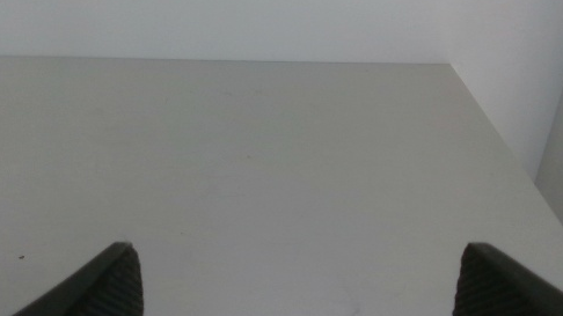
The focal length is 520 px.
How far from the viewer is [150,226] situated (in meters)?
0.372

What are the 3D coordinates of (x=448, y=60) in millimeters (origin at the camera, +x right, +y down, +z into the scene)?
(204, -119, 639)

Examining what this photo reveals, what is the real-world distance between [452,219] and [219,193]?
0.175m

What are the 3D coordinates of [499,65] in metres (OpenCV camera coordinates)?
(0.267, -0.113, 0.643)

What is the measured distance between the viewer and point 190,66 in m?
0.606

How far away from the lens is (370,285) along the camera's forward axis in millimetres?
333

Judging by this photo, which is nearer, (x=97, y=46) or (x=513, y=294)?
(x=513, y=294)

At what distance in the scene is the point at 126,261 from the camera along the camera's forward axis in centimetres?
10.6

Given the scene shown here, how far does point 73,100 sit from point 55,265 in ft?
0.778

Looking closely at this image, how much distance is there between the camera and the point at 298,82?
22.86 inches

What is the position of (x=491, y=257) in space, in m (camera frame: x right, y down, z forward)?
(0.042, 0.020, 0.107)

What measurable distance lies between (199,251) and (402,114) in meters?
0.270

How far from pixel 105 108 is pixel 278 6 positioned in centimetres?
22.7

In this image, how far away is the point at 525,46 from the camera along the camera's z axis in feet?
2.071

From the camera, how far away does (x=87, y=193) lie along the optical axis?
1.315 feet

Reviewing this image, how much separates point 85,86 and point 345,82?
0.283m

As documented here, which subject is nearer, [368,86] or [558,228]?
[558,228]

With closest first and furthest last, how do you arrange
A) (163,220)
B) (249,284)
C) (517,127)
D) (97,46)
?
(249,284) < (163,220) < (97,46) < (517,127)

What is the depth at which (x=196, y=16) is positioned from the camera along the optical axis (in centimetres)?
60.3

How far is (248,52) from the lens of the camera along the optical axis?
2.060ft

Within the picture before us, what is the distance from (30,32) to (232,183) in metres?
0.364

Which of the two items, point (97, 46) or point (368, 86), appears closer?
point (368, 86)

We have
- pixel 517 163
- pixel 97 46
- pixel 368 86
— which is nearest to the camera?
pixel 517 163
